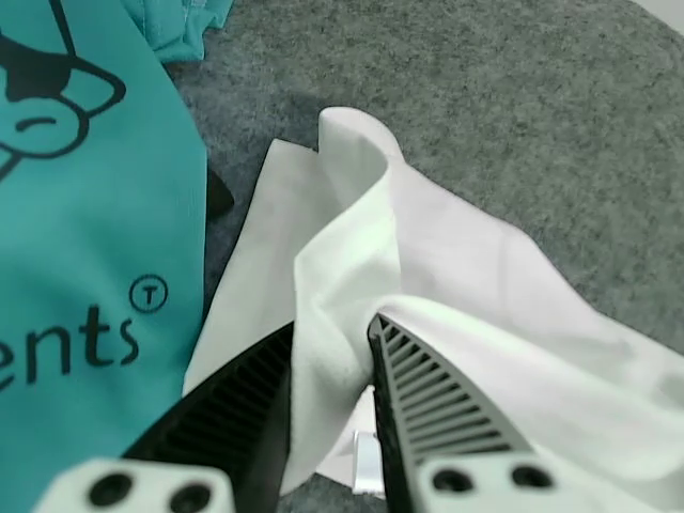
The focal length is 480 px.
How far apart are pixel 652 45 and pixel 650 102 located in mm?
30

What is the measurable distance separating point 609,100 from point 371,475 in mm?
188

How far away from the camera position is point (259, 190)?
0.184 meters

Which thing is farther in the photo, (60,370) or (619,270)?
(619,270)

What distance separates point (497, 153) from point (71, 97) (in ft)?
0.526

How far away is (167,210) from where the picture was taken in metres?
0.151

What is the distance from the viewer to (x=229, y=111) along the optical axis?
0.626 feet

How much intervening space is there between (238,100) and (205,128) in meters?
0.018

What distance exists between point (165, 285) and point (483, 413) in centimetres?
10.3

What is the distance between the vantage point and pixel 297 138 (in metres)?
0.195

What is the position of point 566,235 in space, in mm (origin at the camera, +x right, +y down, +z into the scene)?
(98, -7, 204)

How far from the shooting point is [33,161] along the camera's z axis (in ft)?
0.426

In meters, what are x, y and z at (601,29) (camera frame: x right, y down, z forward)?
(0.124, -0.103, 0.224)

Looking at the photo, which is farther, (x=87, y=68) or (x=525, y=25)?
(x=525, y=25)

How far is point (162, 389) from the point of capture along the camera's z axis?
15.2 centimetres

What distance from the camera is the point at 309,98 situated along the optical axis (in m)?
0.199

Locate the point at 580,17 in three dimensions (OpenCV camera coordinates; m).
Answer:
(0.115, -0.109, 0.225)

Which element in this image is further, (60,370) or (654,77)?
(654,77)

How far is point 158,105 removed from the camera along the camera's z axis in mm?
158

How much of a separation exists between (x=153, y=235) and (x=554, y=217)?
159mm

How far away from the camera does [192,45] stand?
0.607 feet
